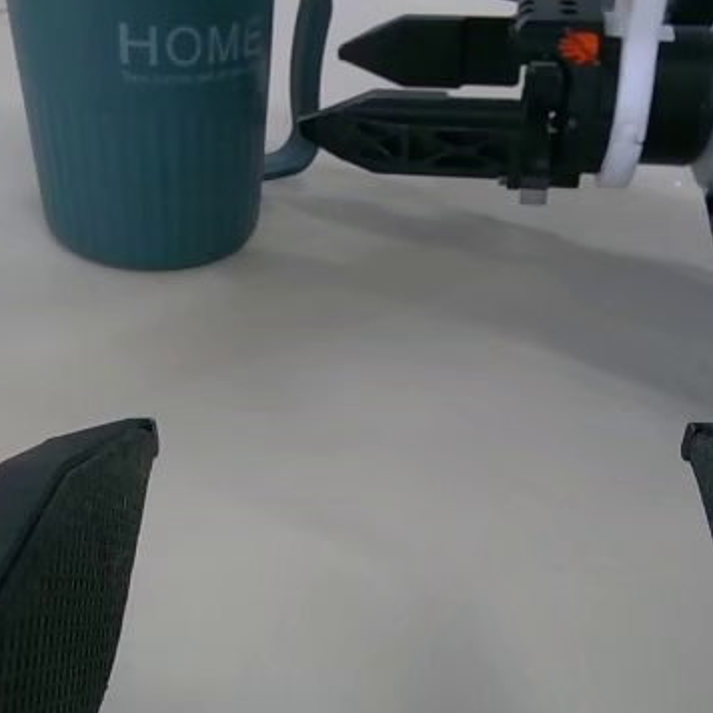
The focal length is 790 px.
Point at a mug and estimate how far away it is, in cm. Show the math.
Pixel: (151, 103)
Edge pixels: (21, 85), (267, 85)
Span in the image = 267 − 21 = 246 px
True span ≈ 7.2 cm
Distance = focal length × true span / span in the image = 790 × 7.2 / 246 = 23.1 cm
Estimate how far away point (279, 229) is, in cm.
29.4
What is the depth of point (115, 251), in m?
0.253
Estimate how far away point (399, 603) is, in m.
0.173
